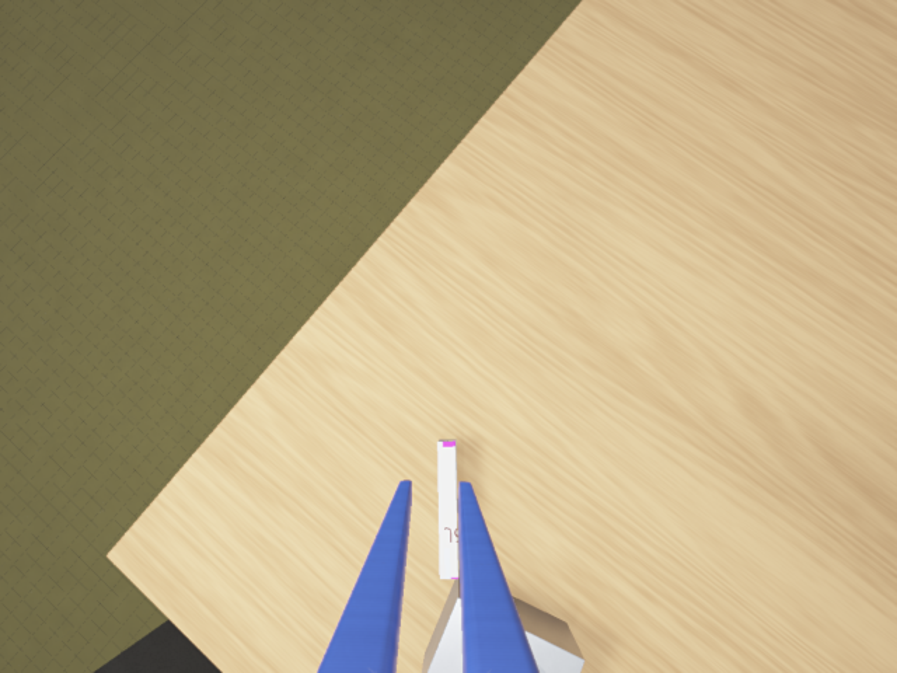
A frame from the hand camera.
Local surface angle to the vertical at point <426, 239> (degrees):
90
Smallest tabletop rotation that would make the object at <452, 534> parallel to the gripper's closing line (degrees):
87
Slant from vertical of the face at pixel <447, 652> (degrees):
90
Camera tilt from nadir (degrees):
10
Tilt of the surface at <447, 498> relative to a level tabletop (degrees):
1
